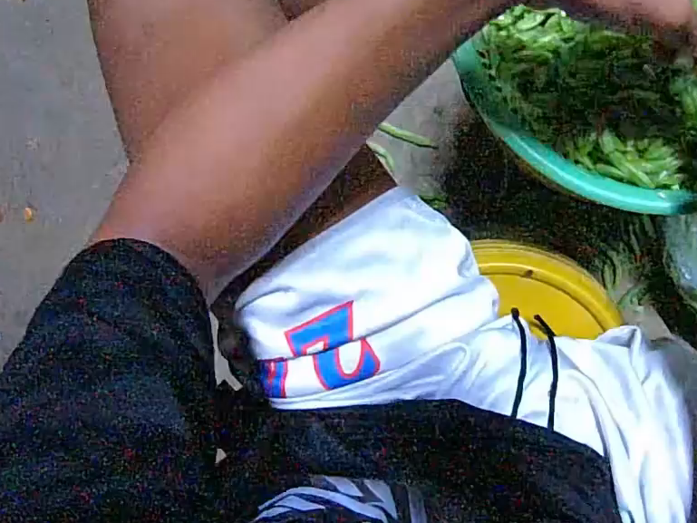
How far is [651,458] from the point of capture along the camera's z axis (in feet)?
1.20

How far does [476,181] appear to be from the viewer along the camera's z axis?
2.561 ft

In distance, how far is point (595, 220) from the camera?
74.1 centimetres

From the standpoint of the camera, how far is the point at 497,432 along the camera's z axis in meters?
0.37

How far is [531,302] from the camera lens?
0.57 m

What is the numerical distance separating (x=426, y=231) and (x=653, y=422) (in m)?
0.24

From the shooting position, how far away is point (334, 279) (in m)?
0.37

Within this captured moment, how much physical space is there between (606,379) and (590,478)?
0.09m

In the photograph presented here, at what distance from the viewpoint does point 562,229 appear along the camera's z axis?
0.76 meters

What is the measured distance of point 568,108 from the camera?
14.42 inches

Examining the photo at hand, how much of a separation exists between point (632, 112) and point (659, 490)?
0.29 m

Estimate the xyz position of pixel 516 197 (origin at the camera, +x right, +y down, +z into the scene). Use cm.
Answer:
(24.0, -9.2, 77.1)

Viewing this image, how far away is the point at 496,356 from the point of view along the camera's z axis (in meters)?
0.40

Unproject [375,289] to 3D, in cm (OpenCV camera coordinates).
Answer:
(1.8, 1.9, 37.8)

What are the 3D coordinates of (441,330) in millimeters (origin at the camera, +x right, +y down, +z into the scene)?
(66, 50, 397)
